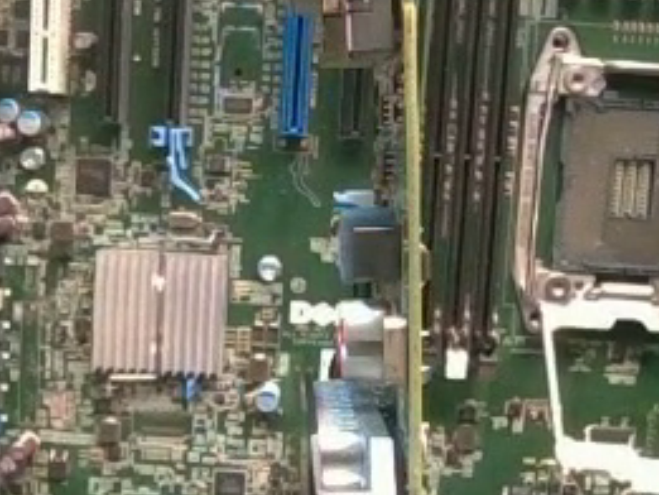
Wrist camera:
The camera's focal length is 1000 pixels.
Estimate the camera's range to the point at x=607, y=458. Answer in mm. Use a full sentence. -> In camera coordinates, the point at x=607, y=458 has a depth of 301 mm.
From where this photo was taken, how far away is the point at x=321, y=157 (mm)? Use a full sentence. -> The distance from the camera to the point at x=321, y=157 is 337 mm.
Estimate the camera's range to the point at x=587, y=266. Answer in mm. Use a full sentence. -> The depth of the point at x=587, y=266 is 340 mm.
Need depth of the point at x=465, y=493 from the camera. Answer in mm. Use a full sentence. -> The estimated depth of the point at x=465, y=493 from the camera is 351 mm.
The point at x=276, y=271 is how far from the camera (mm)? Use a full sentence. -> Judging by eye, the point at x=276, y=271 is 340 mm from the camera.
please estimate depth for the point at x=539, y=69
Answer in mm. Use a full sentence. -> In camera coordinates, the point at x=539, y=69 has a depth of 333 mm.
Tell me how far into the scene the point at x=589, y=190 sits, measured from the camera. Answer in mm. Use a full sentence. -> The depth of the point at x=589, y=190 is 338 mm.
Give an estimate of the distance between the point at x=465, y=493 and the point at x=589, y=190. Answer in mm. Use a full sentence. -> The segment joining the point at x=465, y=493 and the point at x=589, y=190 has a length of 114 mm.
